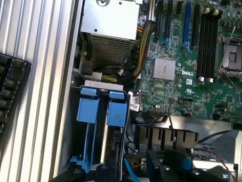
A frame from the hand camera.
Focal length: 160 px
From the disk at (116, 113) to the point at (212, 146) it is 23.1 cm.
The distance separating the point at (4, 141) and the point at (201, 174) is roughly 34.8 cm.
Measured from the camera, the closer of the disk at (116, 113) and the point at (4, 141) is the disk at (116, 113).
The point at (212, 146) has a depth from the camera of 30.0 cm.
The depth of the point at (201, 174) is 9.0 cm.
